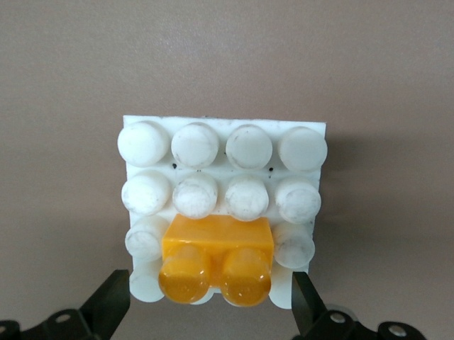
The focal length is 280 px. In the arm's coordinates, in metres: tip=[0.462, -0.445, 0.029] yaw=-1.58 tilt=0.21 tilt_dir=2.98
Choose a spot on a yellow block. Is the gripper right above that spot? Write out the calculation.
Yellow block: pixel (217, 258)
Spot straight below the gripper: (211, 276)
Offset right in the image ≈ 0.004 m
Offset up in the image ≈ 0.016 m
Image right, in the arm's axes = (cos(yaw), sin(yaw)) = (cos(-1.58), sin(-1.58)) = (-0.009, -1.000)
Image up, in the arm's axes = (-sin(yaw), cos(yaw)) = (1.000, -0.009)
Move = offset right · image right + offset up · image up = 0.004 · (-0.009, -1.000) + 0.016 · (1.000, -0.009) = (0.016, -0.004) m
Goal = tip + move = (0.462, -0.445) + (0.016, -0.004) = (0.478, -0.449) m
Length of the move = √(0.016² + (-0.004)²) = 0.016 m
Lined up (within 0.02 m)? 0.016 < 0.02, so yes
